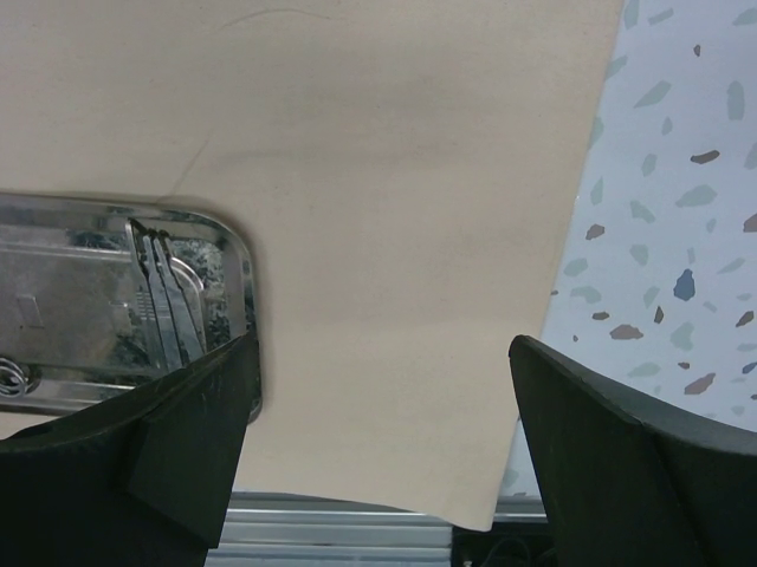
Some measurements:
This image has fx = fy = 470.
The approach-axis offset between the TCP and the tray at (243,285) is 4.0 in.
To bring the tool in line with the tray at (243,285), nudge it left.
